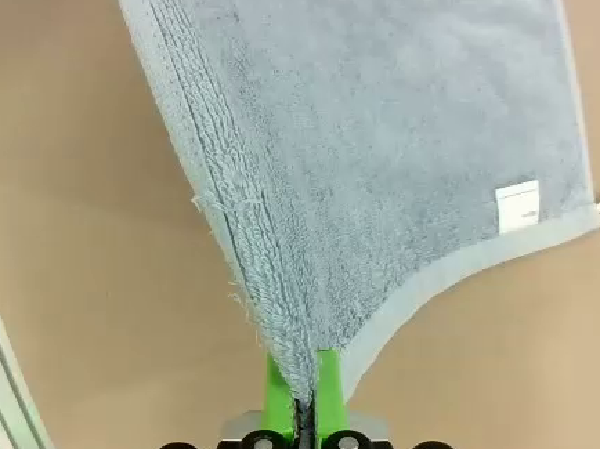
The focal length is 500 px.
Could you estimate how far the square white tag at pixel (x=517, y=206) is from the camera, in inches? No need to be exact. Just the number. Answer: 12
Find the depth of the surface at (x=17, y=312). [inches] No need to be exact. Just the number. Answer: 10
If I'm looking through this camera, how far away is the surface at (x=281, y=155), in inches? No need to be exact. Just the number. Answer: 10
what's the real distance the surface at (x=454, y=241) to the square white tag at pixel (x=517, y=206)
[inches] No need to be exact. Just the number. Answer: 2
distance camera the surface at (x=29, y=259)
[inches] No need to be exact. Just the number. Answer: 10
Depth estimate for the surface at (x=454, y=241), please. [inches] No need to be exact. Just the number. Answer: 12
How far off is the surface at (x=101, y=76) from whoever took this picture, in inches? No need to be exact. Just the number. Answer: 10
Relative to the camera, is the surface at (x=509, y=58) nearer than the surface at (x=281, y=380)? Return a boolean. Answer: false
